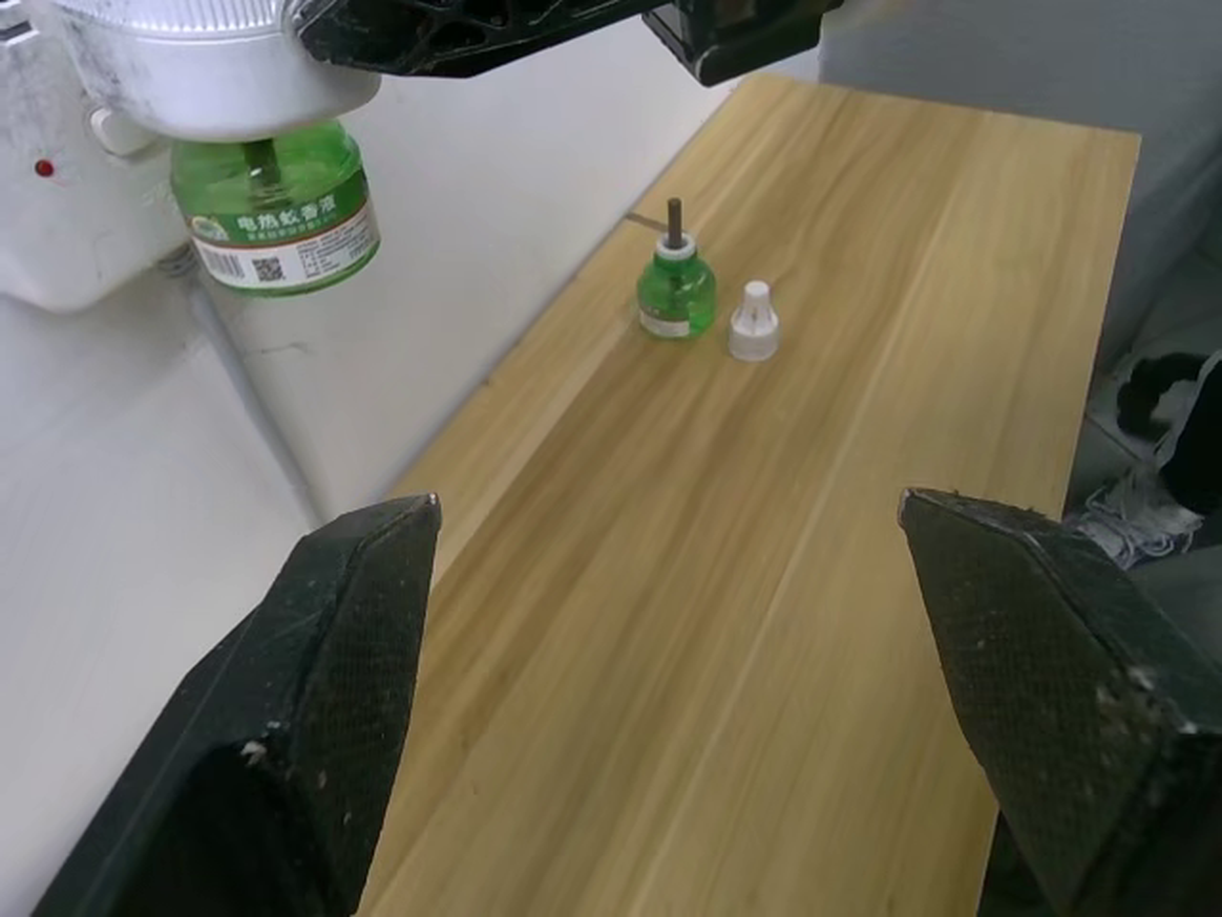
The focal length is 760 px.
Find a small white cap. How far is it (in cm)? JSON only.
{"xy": [755, 321], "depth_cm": 40.7}
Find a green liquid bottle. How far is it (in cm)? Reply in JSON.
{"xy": [275, 205], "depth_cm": 17.2}
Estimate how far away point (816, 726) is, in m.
0.28
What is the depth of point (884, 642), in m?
0.30
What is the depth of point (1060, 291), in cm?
43.0
